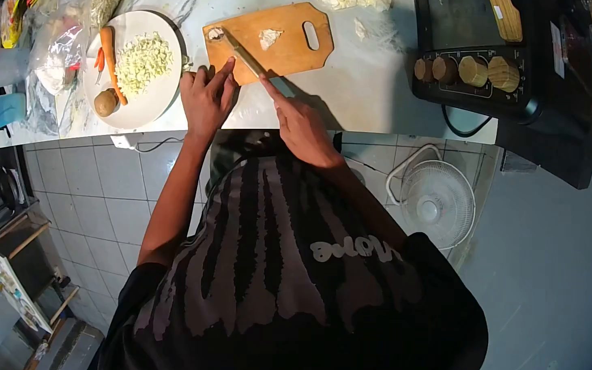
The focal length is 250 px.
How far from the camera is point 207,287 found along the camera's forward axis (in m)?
0.206

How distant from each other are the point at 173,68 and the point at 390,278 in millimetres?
486

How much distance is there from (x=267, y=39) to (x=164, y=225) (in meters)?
0.376

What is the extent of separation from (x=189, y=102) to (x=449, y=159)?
5.533ft

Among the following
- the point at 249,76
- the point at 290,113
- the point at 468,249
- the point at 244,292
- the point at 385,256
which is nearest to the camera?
the point at 244,292

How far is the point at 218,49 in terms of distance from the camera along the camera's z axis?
15.53 inches

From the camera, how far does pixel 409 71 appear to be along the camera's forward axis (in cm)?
44.8

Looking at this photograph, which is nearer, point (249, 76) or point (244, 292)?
point (244, 292)

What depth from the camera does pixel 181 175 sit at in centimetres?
40.8

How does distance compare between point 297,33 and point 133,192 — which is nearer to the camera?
point 297,33

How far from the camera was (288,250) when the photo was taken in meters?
0.247

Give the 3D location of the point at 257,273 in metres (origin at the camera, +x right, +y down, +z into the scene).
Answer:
(-0.036, 0.087, 0.231)

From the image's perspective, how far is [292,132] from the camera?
1.269 feet

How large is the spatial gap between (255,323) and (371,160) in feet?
4.737

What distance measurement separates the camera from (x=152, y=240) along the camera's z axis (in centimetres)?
36.9

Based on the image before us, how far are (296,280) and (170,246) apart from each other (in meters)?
0.249

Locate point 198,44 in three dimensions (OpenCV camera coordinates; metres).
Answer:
(-0.180, -0.271, 0.397)

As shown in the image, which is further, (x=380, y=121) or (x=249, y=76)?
(x=380, y=121)

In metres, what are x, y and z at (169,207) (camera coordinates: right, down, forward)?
(-0.217, 0.041, 0.393)

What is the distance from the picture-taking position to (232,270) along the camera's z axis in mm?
228

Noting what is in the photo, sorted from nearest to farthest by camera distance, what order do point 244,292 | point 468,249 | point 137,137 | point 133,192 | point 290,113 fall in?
point 244,292 < point 290,113 < point 137,137 < point 133,192 < point 468,249

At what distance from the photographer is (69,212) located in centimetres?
150.8

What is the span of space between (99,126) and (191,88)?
0.276 meters
